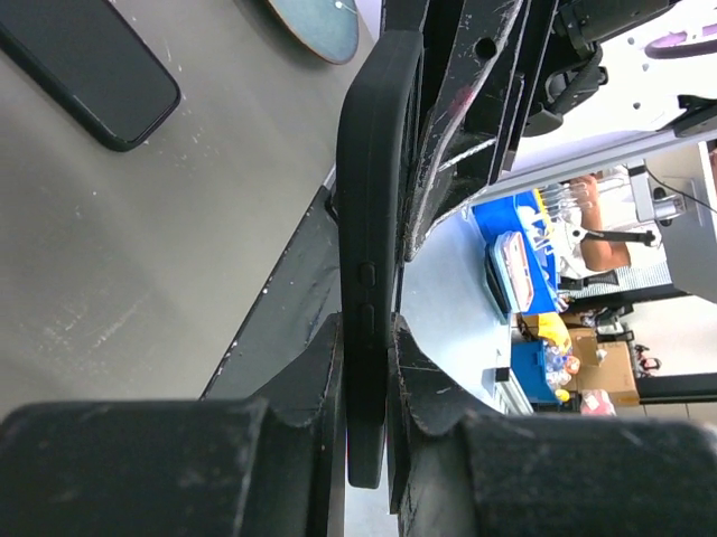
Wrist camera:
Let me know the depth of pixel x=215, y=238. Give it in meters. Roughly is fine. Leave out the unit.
0.32
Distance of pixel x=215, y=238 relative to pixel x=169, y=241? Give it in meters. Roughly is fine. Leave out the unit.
0.04
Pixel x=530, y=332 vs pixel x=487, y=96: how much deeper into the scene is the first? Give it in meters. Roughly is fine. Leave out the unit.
2.93
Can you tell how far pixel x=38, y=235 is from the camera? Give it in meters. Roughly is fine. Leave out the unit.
0.22
